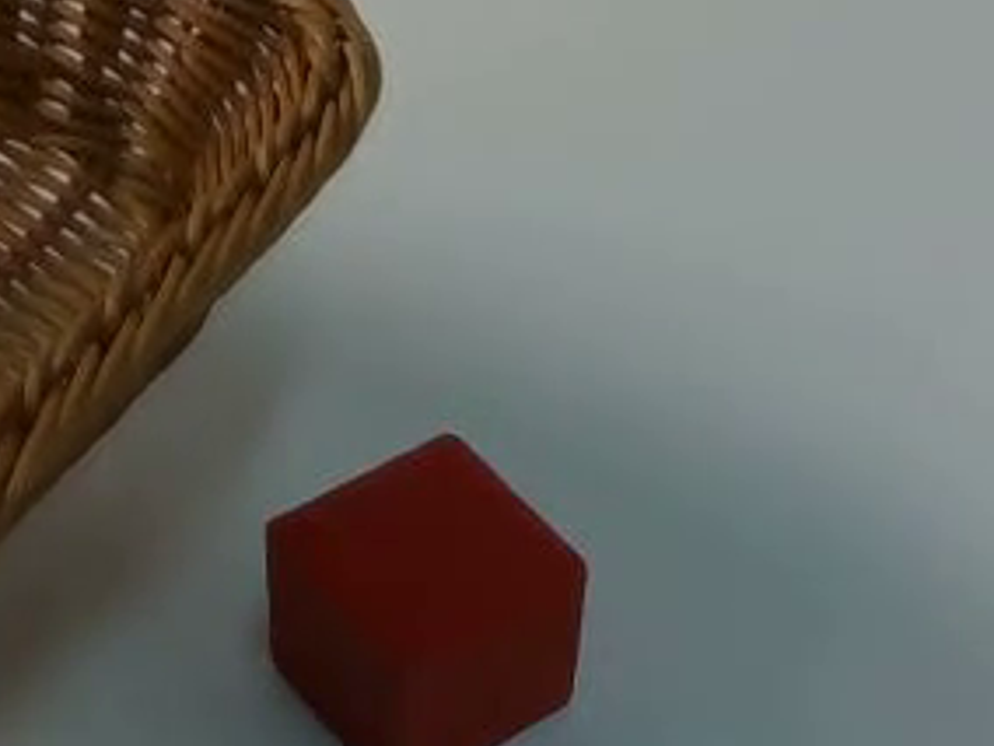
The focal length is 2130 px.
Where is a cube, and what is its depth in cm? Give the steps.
Location: (425, 614)
Endpoints: (353, 480), (505, 744)
Size in pixels = √((505 − 353)² + (744 − 480)²) = 305 px
Actual size ≈ 6.9 cm
Distance from the camera = focal length × actual size / size in pixels = 2130 × 6.9 / 305 = 48.2 cm
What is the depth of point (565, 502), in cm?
52.9
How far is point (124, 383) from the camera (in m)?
0.43
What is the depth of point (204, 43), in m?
0.51
